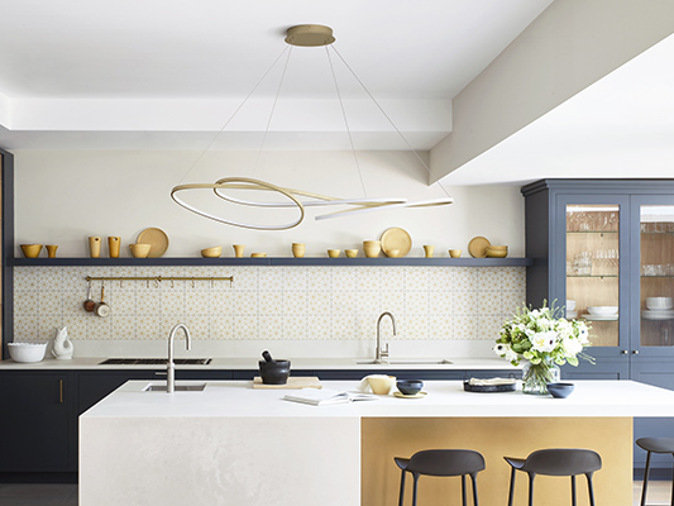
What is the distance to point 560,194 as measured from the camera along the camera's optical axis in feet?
18.0

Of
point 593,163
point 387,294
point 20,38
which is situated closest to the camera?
point 20,38

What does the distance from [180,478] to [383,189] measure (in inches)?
131

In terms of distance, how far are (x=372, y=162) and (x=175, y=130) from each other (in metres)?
1.69

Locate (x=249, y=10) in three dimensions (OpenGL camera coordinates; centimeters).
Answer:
(-42, 115, -334)

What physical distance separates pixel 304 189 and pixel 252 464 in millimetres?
3068

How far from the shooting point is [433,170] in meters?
5.75

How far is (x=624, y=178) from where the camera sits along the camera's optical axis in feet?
18.1

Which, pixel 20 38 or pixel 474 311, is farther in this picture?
pixel 474 311

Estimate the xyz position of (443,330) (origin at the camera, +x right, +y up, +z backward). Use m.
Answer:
(0.88, -0.65, -5.88)

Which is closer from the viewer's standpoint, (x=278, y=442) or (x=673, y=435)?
(x=278, y=442)

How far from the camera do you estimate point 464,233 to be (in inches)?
234

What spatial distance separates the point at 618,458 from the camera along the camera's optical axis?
3883mm

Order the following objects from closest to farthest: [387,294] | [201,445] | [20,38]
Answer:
[201,445]
[20,38]
[387,294]

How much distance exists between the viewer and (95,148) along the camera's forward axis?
5616 millimetres

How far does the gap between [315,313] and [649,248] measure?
2656 mm

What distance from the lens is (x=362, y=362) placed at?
552 centimetres

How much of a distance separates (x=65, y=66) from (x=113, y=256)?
178 cm

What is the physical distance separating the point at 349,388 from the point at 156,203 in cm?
267

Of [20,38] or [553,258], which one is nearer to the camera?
[20,38]

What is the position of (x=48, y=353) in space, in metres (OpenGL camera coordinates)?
(-2.34, -0.82, -5.64)

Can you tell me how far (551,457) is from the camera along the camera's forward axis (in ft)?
10.8

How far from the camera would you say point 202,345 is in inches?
224
